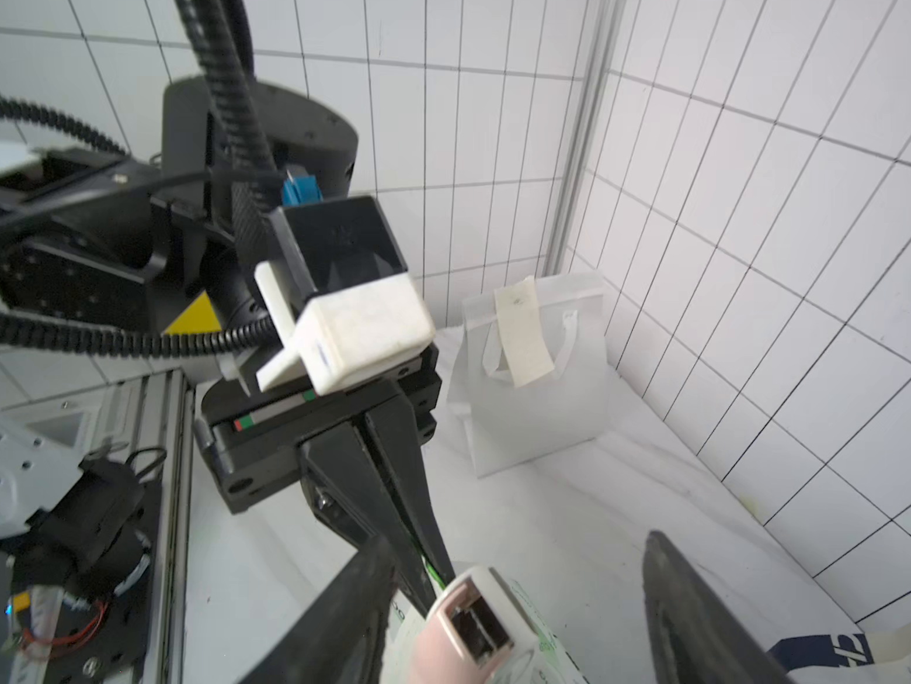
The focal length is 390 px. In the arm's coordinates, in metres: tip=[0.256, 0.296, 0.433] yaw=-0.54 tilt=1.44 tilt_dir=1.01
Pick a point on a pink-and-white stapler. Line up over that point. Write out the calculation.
Pink-and-white stapler: pixel (472, 632)
Where the gripper would land: (490, 639)
Error right in the picture ≈ -0.005 m
Error up in the picture ≈ 0.001 m
Picture right, in the arm's axes = (cos(yaw), sin(yaw)) = (cos(-0.54), sin(-0.54)) = (0.858, -0.514)
Picture up, in the arm's axes = (-sin(yaw), cos(yaw)) = (0.514, 0.858)
Move = error right × picture right + error up × picture up = -0.005 × (0.858, -0.514) + 0.001 × (0.514, 0.858) = (-0.004, 0.003) m
Target = tip + move = (0.256, 0.296) + (-0.004, 0.003) = (0.252, 0.299) m
Distance to move = √((-0.004)² + 0.003²) = 0.005 m
Lined up to begin with (within 0.02 m)? 0.005 < 0.02, so yes
